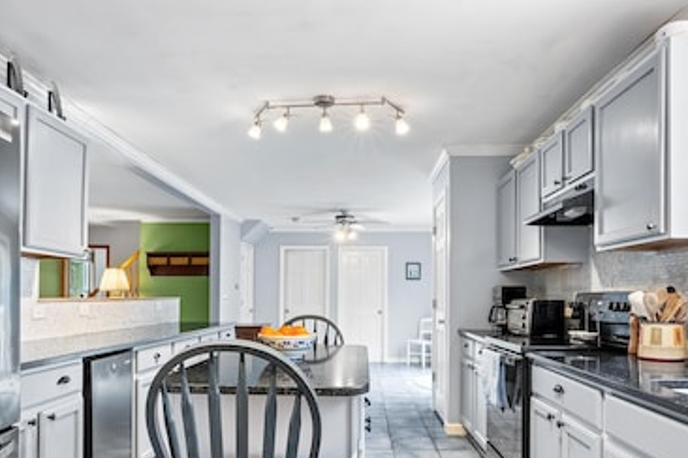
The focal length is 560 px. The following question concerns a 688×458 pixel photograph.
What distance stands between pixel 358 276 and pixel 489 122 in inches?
231

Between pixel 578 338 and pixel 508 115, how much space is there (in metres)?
1.57

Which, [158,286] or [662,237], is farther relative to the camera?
[158,286]

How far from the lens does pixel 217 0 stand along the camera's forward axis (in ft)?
8.04

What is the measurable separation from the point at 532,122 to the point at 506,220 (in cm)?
75

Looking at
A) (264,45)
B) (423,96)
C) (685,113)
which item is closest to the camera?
(685,113)

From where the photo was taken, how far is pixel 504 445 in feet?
9.49

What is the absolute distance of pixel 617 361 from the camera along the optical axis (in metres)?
2.33

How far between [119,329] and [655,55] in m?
3.90

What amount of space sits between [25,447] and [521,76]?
119 inches

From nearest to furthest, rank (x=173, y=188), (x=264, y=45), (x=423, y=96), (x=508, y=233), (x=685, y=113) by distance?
(x=685, y=113)
(x=264, y=45)
(x=423, y=96)
(x=508, y=233)
(x=173, y=188)

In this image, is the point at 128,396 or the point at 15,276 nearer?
the point at 15,276

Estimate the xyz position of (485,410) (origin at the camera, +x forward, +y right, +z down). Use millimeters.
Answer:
(3503, 913, 1171)

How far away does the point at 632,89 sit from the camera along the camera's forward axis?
7.92ft

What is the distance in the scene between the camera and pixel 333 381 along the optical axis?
1.70 metres

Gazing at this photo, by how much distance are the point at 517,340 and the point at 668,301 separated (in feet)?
3.09

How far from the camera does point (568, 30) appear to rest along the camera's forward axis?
8.89 ft

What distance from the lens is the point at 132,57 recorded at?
9.72 ft

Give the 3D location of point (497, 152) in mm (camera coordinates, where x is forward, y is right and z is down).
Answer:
(4617, 1226, -585)

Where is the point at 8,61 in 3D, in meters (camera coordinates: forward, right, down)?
(2.88, -1.64, -0.81)

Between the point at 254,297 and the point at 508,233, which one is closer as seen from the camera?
the point at 508,233

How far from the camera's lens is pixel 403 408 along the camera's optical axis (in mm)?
5380

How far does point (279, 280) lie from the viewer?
9.57 m
